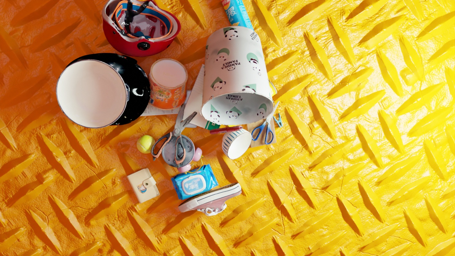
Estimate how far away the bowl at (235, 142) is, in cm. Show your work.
Opposite edges: (236, 130), (236, 158)
Physical size parallel to the image plane ≈ 10.0 cm
Size in pixels = 158 − 130 = 28 px
Focal length ≈ 330 px
Depth = focal length × physical size ÷ size in pixels = 330 × 10.0 ÷ 28 = 117.9 cm
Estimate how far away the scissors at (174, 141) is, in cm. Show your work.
Opposite edges: (196, 112), (163, 158)
Physical size parallel to the image plane ≈ 19.8 cm
Size in pixels = √((196 − 163)² + (158 − 112)²) = 57 px
Depth = focal length × physical size ÷ size in pixels = 330 × 19.8 ÷ 57 = 114.6 cm
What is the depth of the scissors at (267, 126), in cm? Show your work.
Opposite edges: (278, 101), (274, 142)
Physical size parallel to the image plane ≈ 15.1 cm
Size in pixels = √((278 − 274)² + (142 − 101)²) = 41 px
Depth = focal length × physical size ÷ size in pixels = 330 × 15.1 ÷ 41 = 121.5 cm
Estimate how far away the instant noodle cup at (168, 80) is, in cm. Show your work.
Opposite edges: (167, 58), (167, 109)
Physical size parallel to the image plane ≈ 17.1 cm
Size in pixels = 109 − 58 = 51 px
Depth = focal length × physical size ÷ size in pixels = 330 × 17.1 ÷ 51 = 110.6 cm
